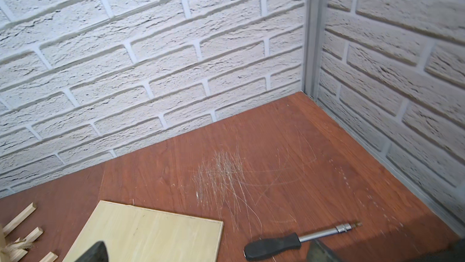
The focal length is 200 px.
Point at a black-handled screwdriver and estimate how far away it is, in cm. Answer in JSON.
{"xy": [272, 246], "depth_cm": 31.0}
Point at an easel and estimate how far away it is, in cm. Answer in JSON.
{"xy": [1, 260], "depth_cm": 40.0}
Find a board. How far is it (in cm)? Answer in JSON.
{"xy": [148, 257], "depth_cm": 35.9}
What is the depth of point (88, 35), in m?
0.394
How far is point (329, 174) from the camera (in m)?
0.386
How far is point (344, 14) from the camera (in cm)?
38.7
